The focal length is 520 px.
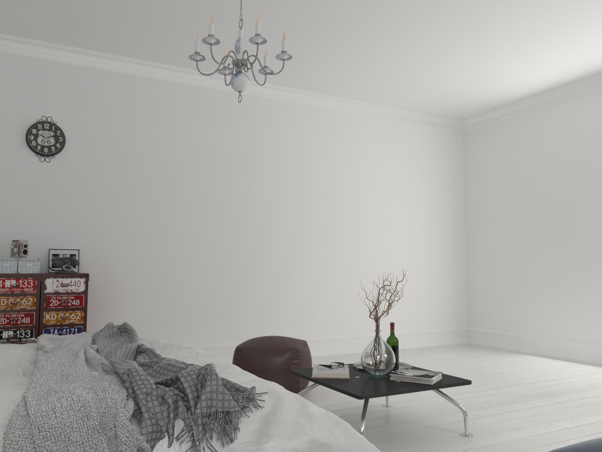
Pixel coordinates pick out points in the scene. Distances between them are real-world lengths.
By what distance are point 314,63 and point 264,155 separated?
3.76ft

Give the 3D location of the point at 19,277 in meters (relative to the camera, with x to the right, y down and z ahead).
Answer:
(-2.34, 0.43, 4.33)

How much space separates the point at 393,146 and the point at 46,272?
4243 millimetres

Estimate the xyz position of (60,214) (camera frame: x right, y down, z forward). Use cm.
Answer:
(-220, -10, 477)

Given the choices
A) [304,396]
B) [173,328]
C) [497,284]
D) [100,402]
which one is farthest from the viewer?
[497,284]

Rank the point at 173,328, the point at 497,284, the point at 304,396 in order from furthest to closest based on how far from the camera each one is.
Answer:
the point at 497,284, the point at 173,328, the point at 304,396

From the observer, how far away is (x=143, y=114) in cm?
519

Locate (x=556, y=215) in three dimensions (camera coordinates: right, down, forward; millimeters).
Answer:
(2907, -117, 5934)

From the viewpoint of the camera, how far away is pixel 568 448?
5.63 feet

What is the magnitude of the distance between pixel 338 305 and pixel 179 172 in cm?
237

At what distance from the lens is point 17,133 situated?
15.3 feet

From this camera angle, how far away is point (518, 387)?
434 cm

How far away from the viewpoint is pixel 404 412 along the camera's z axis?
3.55 metres

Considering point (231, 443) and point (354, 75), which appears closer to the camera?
point (231, 443)

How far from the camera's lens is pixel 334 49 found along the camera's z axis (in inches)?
193

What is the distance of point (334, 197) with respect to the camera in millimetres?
6185

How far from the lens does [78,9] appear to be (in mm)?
4153

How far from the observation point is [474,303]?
22.8ft

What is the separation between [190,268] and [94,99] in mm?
1876

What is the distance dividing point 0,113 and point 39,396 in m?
3.77

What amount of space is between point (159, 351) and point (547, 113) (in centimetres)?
524

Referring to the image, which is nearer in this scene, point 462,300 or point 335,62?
point 335,62
